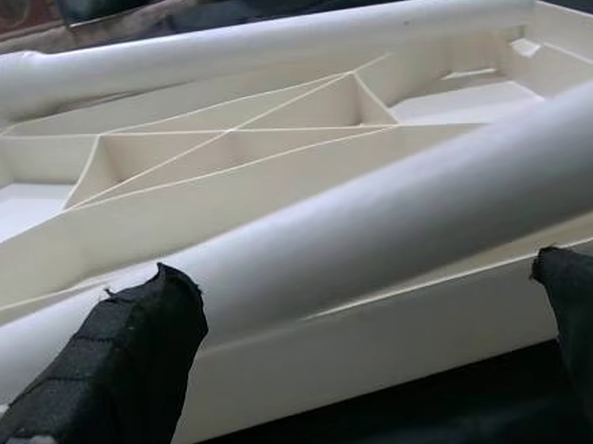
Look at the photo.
Seen from the camera, the surface at (590, 355) lies at a depth of 8.1 centimetres.
The actual distance between the surface at (186, 297) and the surface at (391, 221) is close to 4.9 centimetres.
The surface at (347, 80) and the surface at (590, 355) sit about 28.8 centimetres from each other.
